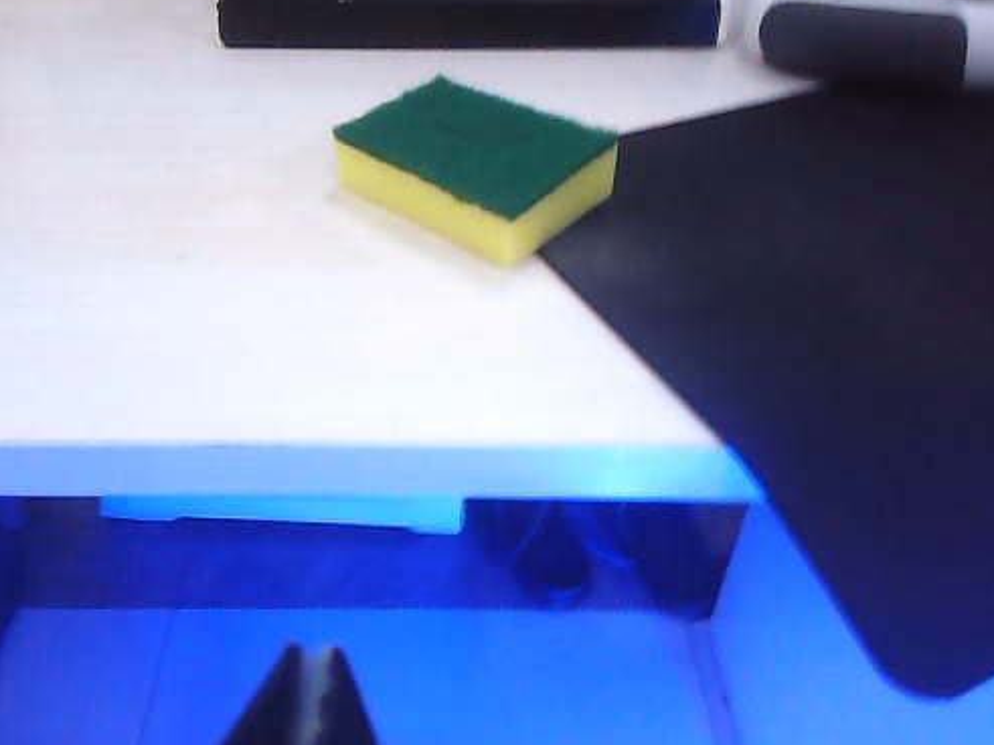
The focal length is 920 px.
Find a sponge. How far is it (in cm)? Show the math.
Location: (478, 169)
Edges: (338, 128), (589, 208)
Size in the image = sqrt((589 - 338)^2 + (208 - 128)^2) = 263 px
Actual size ≈ 11.2 cm
Depth = focal length * actual size / size in the image = 920 * 11.2 / 263 = 39.2 cm
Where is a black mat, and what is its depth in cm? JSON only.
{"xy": [833, 333], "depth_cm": 32.2}
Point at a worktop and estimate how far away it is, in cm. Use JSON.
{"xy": [45, 272], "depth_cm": 36.3}
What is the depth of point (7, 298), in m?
0.35
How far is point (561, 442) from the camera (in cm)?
28.7
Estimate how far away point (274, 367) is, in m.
0.32
